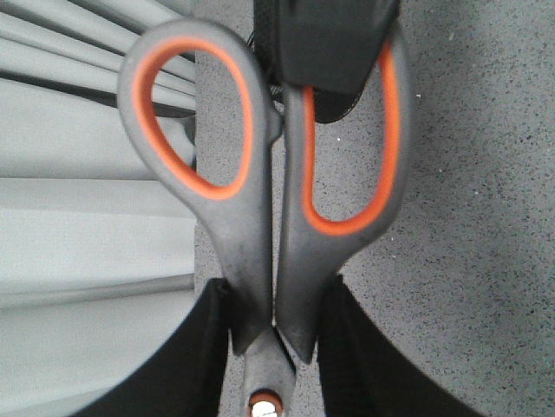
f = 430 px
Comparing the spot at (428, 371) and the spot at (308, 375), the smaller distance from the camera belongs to the spot at (428, 371).
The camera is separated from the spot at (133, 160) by 556 mm.
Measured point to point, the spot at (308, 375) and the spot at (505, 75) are 330 mm apart.
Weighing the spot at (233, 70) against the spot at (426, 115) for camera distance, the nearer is the spot at (233, 70).
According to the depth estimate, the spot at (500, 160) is 350 mm from the camera.
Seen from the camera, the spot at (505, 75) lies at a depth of 358 mm.
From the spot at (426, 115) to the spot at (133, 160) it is 362 mm.
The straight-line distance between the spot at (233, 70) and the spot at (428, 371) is 338 mm.
